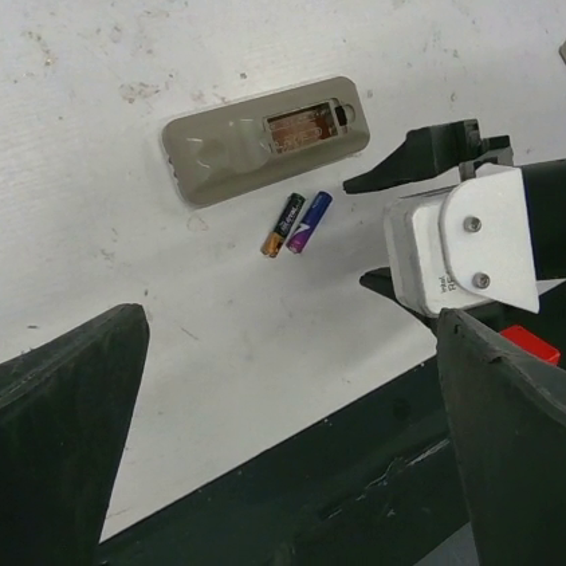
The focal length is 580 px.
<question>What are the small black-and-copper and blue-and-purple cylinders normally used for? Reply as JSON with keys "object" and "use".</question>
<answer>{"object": "batteries", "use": "powering small electronic devices"}</answer>
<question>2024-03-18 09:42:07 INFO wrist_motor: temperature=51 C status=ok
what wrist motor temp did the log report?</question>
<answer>51 C</answer>
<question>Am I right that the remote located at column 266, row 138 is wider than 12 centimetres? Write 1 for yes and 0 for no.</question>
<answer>0</answer>
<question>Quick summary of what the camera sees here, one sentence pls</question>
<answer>A remote control lies face down on a scuffed white surface with its battery compartment open and two loose batteries beside it, while a robot gripper reaches in from the right.</answer>
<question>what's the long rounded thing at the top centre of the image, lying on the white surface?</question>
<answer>a remote control, face down</answer>
